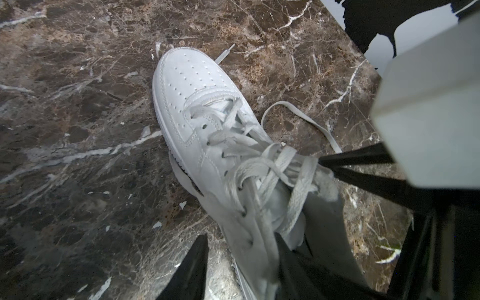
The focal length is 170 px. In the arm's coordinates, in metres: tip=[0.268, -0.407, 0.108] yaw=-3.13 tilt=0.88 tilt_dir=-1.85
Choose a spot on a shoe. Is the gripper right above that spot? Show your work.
Shoe: at (192, 85)
Spot straight below the gripper: (207, 228)
Error right in the image ≈ -0.031 m
Error up in the image ≈ 0.125 m
Image right, in the arm's axes = (cos(yaw), sin(yaw)) = (cos(-3.13), sin(-3.13)) = (-1.000, -0.012)
Image up, in the arm's axes = (-sin(yaw), cos(yaw)) = (0.012, -1.000)
Move = error right × image right + error up × image up = -0.031 × (-1.000, -0.012) + 0.125 × (0.012, -1.000) = (0.033, -0.125) m
Target = tip + move = (0.268, -0.407) + (0.033, -0.125) = (0.301, -0.532) m
Distance to move = √(0.033² + (-0.125)²) = 0.129 m
Lined up (within 0.02 m)? 0.129 ≥ 0.02, so no
